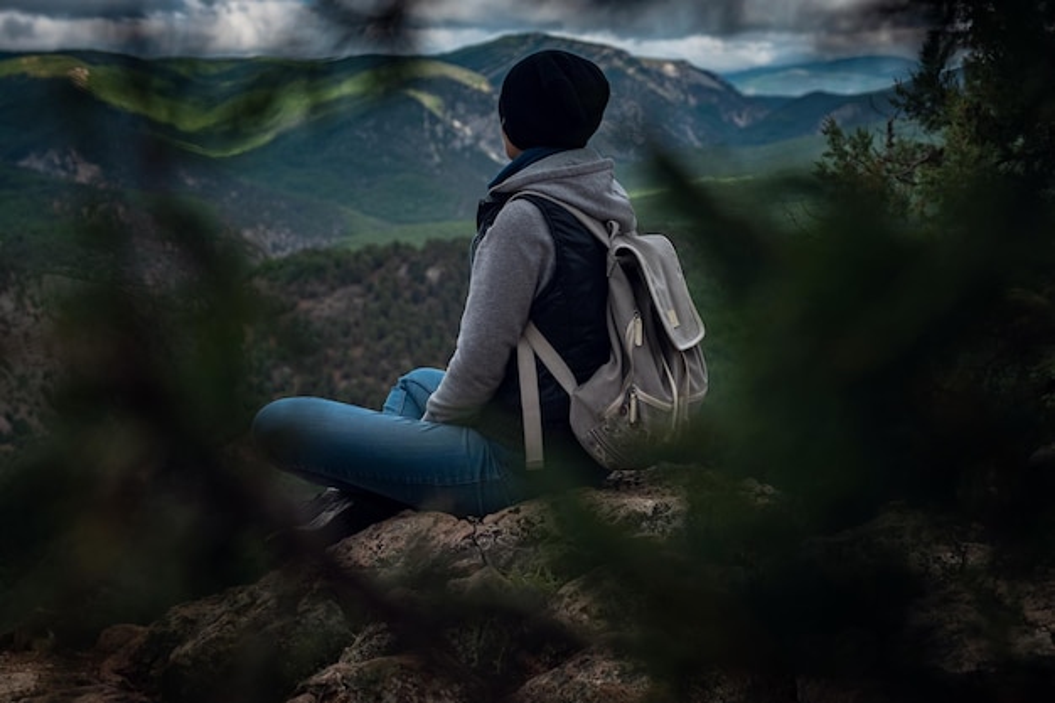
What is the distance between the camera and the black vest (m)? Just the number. 2.91
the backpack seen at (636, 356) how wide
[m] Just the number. 0.33
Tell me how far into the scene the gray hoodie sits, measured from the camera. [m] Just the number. 2.87
